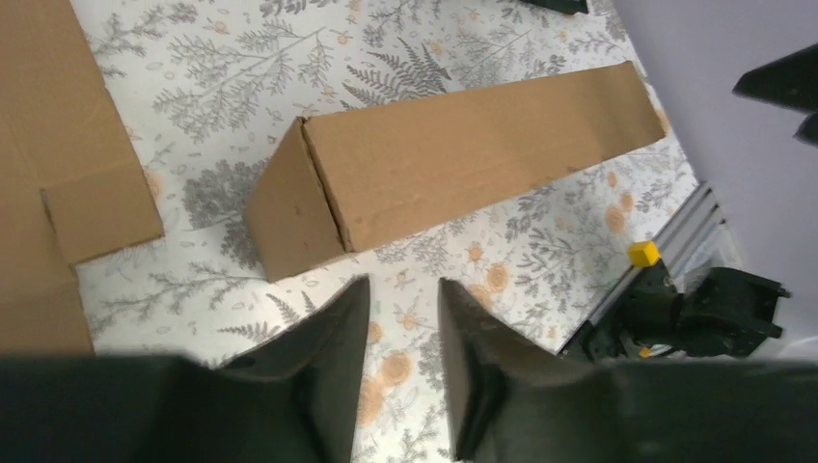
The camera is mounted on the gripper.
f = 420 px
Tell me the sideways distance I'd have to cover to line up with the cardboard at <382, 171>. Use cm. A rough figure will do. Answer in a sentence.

Measured sideways from the fingers, the position of the cardboard at <382, 171> is 1 centimeter to the left.

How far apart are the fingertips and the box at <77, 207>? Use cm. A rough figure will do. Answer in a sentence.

Measured at the fingertips, my distance to the box at <77, 207> is 25 centimeters.

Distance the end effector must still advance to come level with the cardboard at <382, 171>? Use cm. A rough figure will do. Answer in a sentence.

The along-axis distance from the fingertips to the cardboard at <382, 171> works out to 6 centimeters.

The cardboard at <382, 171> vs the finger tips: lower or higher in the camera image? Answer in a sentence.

In the camera image, the cardboard at <382, 171> appears higher than the finger tips.

